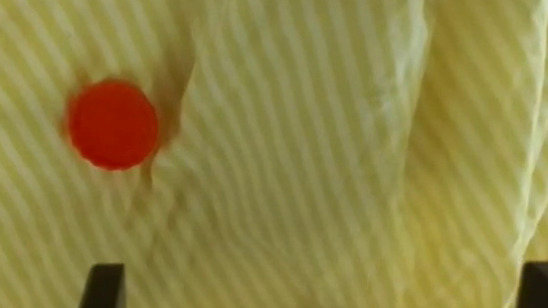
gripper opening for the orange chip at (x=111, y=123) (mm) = 31
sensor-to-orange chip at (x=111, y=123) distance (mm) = 249
